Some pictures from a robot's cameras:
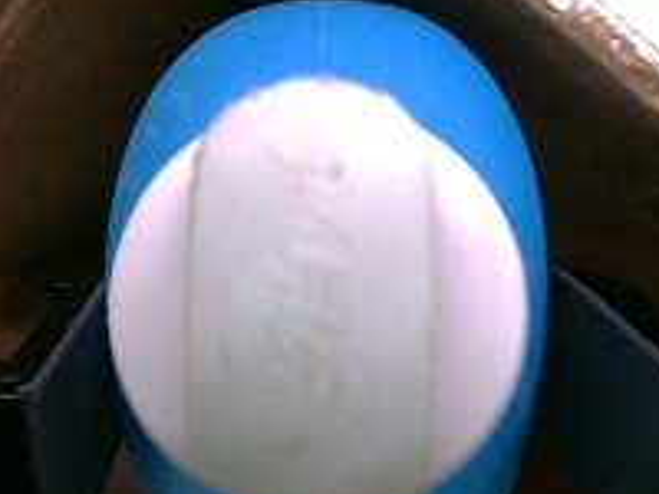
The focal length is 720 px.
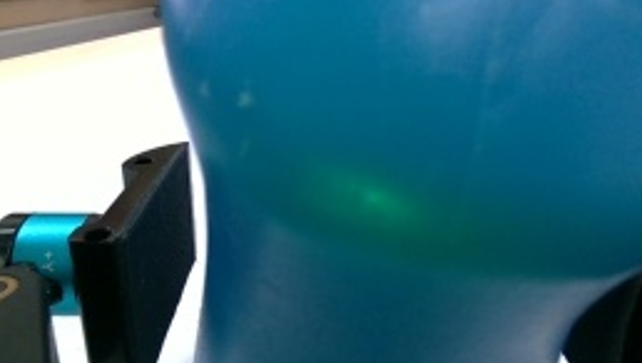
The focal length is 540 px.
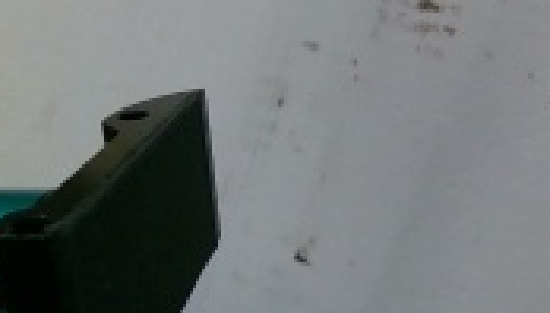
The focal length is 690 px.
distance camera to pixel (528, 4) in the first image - 87 millimeters
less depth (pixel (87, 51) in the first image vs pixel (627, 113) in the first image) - pixel (627, 113) in the first image
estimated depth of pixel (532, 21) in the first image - 90 millimeters
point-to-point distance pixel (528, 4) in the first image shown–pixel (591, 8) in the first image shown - 7 millimeters
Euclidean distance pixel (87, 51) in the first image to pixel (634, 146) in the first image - 90 millimeters
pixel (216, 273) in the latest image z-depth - 354 millimeters
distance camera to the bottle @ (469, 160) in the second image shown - 44 millimeters
